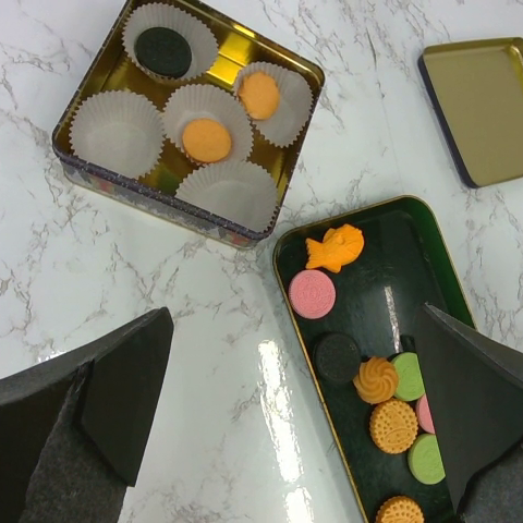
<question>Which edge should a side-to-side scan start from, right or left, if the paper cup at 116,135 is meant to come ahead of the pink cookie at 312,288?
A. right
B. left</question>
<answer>B.</answer>
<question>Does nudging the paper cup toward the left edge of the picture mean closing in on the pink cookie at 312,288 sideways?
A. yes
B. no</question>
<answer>B.</answer>
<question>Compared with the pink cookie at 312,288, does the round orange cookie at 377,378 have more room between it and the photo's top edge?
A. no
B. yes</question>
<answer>B.</answer>
